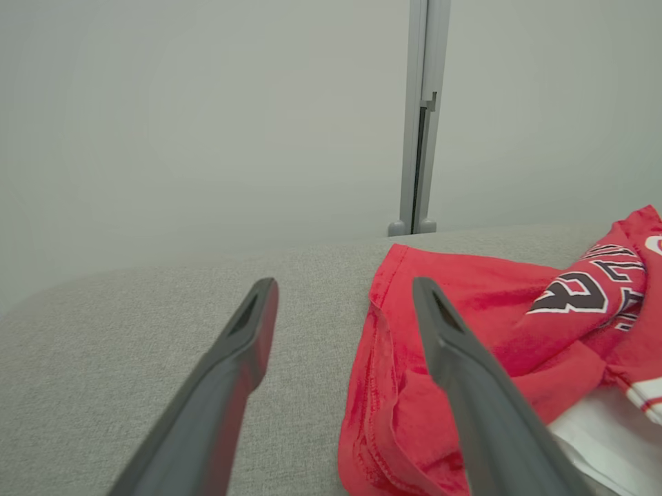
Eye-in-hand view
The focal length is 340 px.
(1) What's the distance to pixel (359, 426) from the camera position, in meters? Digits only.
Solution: 0.19
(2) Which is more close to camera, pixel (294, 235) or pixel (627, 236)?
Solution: pixel (627, 236)
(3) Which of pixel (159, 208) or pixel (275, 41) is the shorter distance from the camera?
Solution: pixel (275, 41)
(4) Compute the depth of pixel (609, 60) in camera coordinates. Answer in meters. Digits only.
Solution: 0.63
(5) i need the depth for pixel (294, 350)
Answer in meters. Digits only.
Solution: 0.26
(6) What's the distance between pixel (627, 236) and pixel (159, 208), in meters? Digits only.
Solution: 0.76
